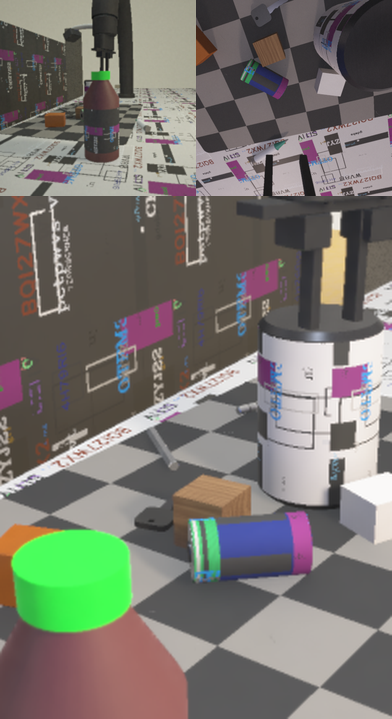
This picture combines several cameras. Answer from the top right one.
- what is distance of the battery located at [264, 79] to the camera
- 210 millimetres.
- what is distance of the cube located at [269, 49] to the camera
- 194 millimetres.
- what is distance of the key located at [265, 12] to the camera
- 200 millimetres.
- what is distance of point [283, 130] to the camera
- 288 millimetres.
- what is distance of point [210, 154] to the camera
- 305 millimetres.
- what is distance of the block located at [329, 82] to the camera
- 228 millimetres.
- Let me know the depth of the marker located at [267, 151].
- 291 millimetres.
